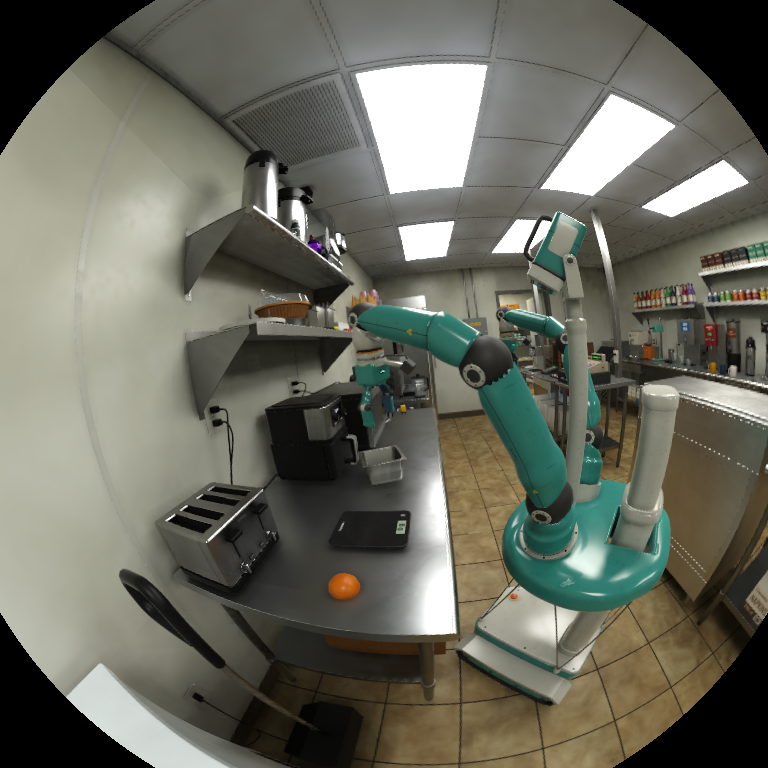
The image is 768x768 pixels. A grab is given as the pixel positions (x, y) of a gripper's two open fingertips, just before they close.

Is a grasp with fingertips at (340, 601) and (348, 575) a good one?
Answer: Yes

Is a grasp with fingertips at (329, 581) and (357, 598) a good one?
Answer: Yes

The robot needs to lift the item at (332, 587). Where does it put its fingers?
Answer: [[325, 591], [360, 578]]

